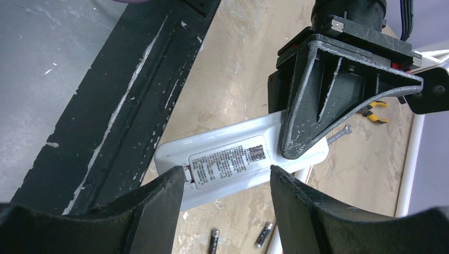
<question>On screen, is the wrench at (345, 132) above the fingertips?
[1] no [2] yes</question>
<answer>2</answer>
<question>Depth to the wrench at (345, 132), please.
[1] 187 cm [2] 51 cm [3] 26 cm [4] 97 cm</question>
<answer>2</answer>
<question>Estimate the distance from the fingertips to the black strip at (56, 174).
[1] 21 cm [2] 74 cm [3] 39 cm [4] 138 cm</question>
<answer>1</answer>
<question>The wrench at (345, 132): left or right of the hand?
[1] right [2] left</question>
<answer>1</answer>
